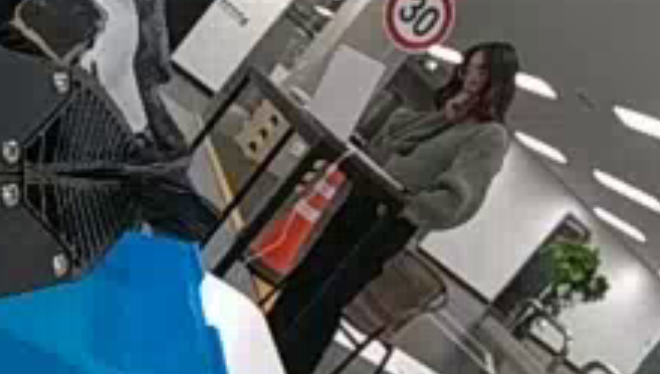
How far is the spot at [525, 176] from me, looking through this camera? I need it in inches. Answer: Depth: 285.8 in.
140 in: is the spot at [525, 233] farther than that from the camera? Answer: yes
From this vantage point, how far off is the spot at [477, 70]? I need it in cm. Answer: It's roughly 237.9 cm from the lens.
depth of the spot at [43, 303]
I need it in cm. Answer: Depth: 49.4 cm.
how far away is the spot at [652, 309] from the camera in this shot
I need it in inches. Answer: Maybe 309.4 in.
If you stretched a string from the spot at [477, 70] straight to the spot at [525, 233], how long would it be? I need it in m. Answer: About 5.253 m.
